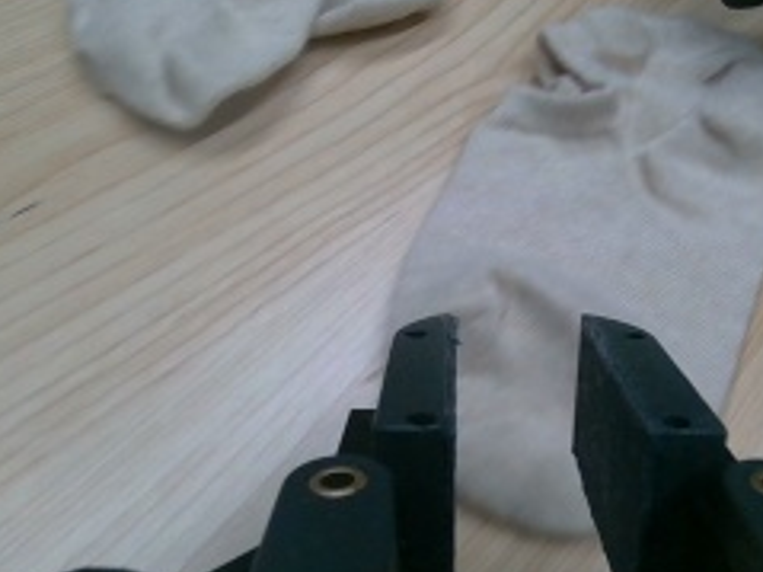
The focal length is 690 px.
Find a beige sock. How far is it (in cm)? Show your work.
Pixel: (608, 209)
Endpoints: (431, 215), (749, 321)
Apparent size = sqrt((749 - 431)**2 + (321 - 215)**2) = 335 px
Real size ~ 8.1 cm
Distance from the camera = focal length * real size / apparent size = 690 * 8.1 / 335 = 16.7 cm
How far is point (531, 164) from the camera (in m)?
0.190
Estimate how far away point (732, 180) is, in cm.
19.5
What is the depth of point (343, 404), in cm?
14.6
